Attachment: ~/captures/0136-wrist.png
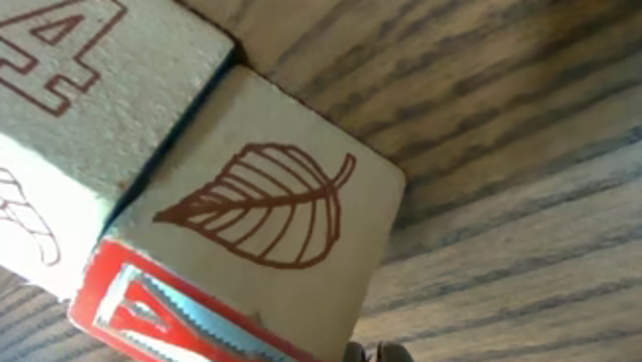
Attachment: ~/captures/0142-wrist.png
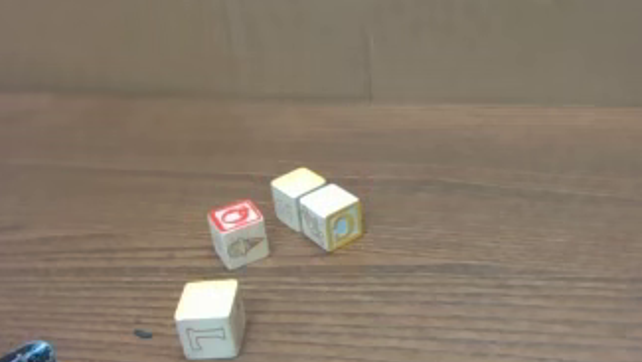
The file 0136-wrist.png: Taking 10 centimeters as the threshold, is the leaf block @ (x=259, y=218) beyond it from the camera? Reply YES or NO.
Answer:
NO
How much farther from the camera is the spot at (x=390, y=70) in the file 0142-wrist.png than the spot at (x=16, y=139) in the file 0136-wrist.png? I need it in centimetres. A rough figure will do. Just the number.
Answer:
57
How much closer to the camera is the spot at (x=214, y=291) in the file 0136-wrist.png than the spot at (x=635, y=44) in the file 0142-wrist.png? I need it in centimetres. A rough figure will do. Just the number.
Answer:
48
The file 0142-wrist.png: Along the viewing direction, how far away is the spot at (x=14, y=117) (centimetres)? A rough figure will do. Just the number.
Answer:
72
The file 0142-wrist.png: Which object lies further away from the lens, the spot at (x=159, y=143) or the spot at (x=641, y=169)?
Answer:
spot at (x=159, y=143)
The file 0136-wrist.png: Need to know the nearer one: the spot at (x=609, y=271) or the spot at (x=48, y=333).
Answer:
spot at (x=609, y=271)
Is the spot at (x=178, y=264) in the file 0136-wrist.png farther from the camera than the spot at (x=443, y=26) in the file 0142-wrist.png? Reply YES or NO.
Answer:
NO
